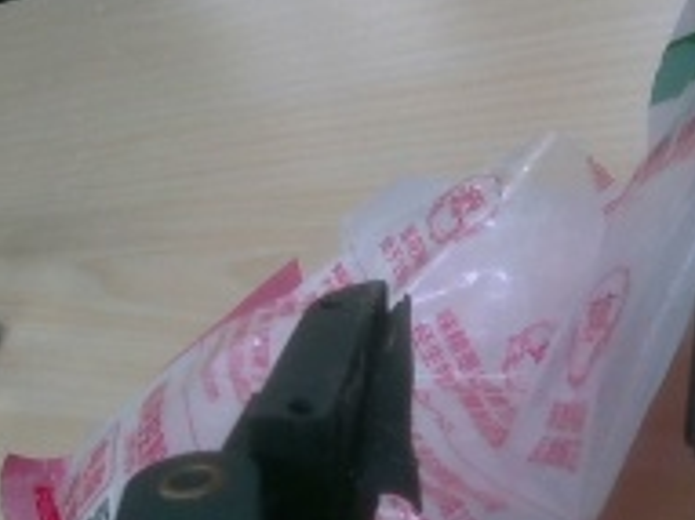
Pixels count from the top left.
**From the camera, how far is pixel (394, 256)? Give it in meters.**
Depth: 0.185 m.

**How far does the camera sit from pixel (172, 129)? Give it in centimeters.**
Somewhere near 40.1 cm.

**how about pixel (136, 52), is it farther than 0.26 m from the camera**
Yes

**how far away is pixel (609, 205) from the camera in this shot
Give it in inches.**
6.6 in from the camera.

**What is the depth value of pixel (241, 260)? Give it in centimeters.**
About 29.2 cm.

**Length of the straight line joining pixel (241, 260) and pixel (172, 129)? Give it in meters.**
roughly 0.134 m

